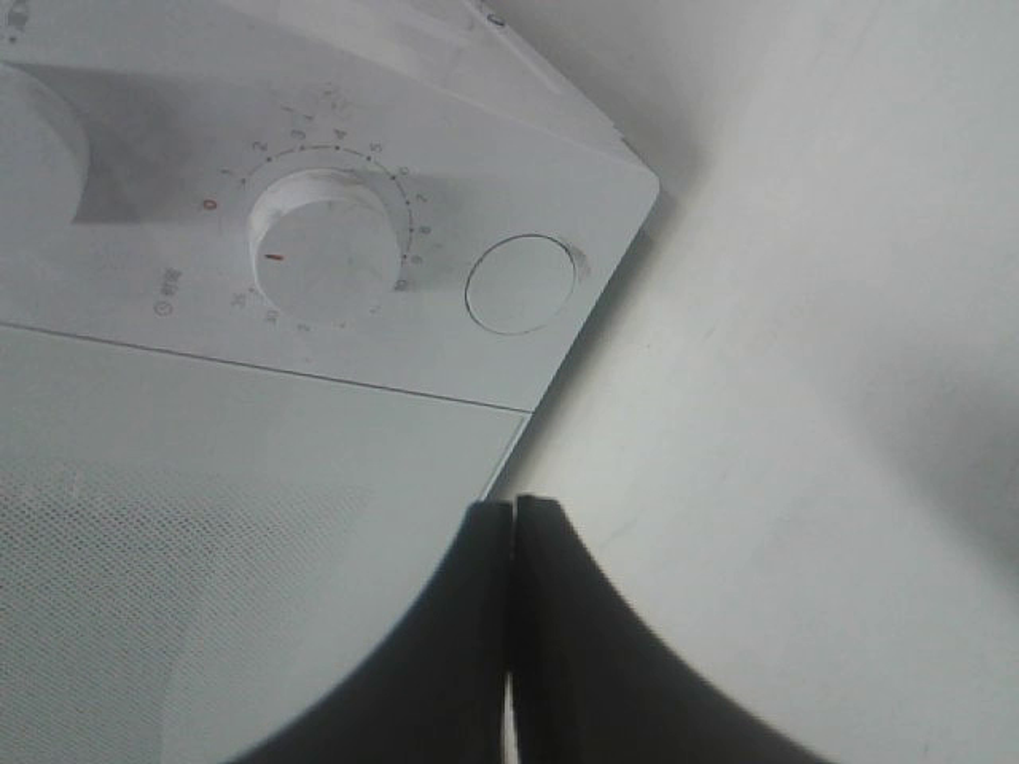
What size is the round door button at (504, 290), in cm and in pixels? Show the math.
True size ≈ 3.4 cm
Opposite edges: (467, 304), (573, 265)
Size in the image = √((573 − 467)² + (304 − 265)²) = 113 px
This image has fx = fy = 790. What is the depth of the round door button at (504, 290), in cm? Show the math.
Depth = focal length × true size ÷ size in the image = 790 × 3.4 ÷ 113 = 23.8 cm
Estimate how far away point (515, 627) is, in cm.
9.9
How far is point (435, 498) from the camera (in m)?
0.283
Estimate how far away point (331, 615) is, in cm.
30.4
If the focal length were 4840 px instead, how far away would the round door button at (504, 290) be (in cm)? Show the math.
Depth = focal length × true size ÷ size in the image = 4840 × 3.4 ÷ 113 = 145.6 cm
